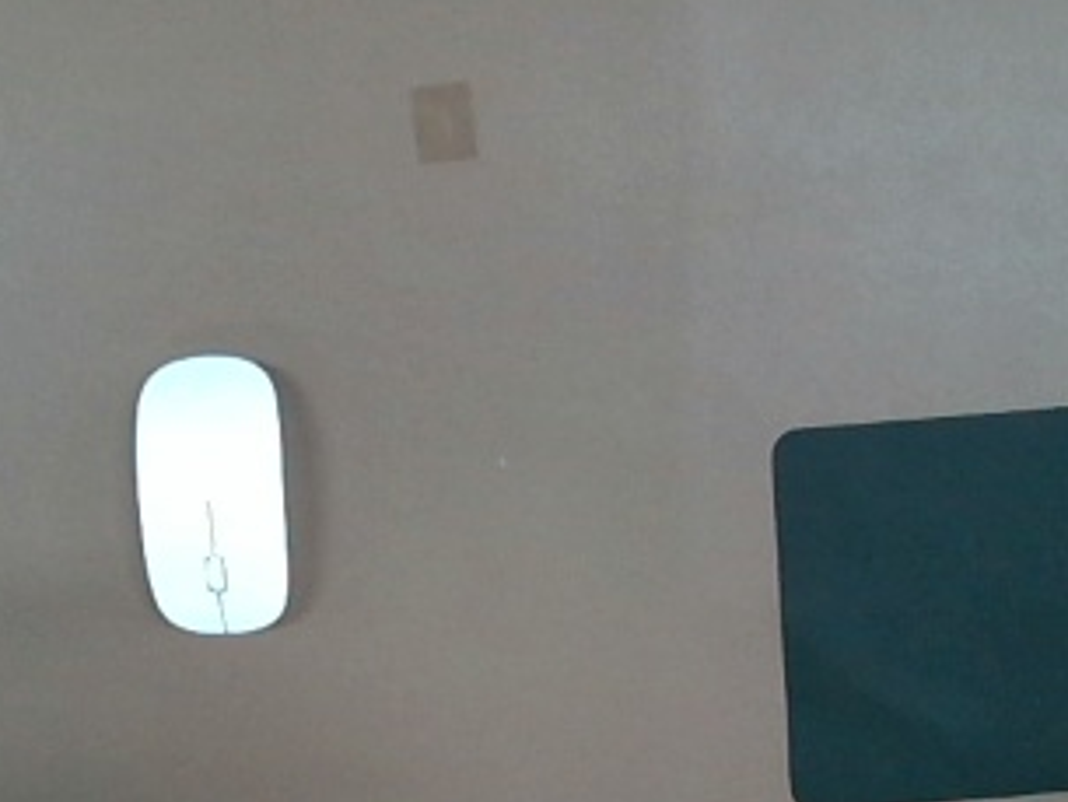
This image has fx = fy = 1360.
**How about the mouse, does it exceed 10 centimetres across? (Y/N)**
N.

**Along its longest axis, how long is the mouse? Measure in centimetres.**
11.2 centimetres.

